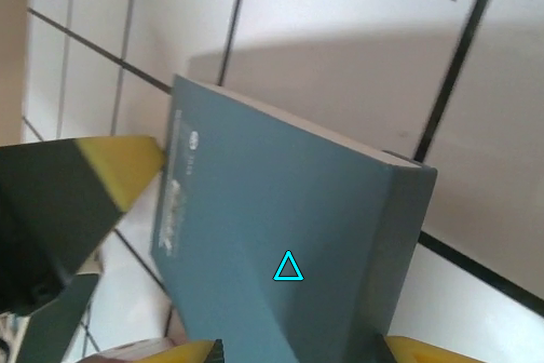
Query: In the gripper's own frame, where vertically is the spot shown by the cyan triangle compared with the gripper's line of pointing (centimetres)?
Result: 1.2 up
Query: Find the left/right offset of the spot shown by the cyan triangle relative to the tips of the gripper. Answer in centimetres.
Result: 0.2 left
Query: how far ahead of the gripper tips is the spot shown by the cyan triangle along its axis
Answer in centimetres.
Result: 1.9
